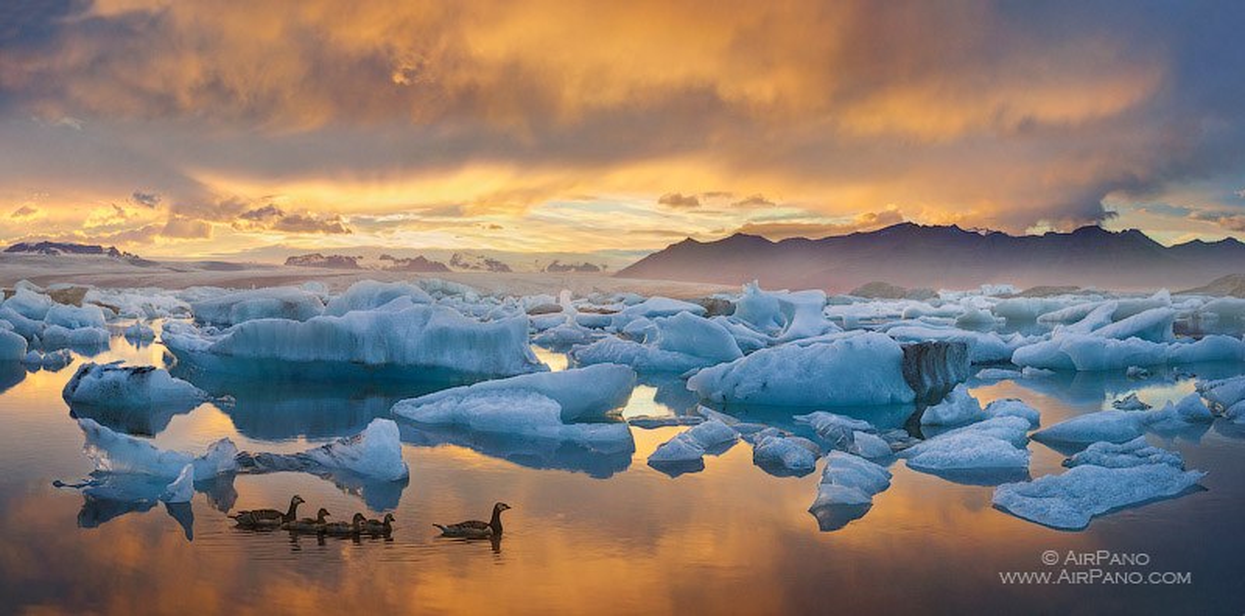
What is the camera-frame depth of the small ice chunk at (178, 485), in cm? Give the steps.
Edges: (193, 465), (161, 500)
Physical span across the line of sight ≈ 39.7 cm
Apparent span = sqrt((193 - 161)^2 + (500 - 465)^2) = 47 px
Focal length ≈ 940 px
Distance = focal length * physical span / apparent span = 940 * 39.7 / 47 = 794.0 cm
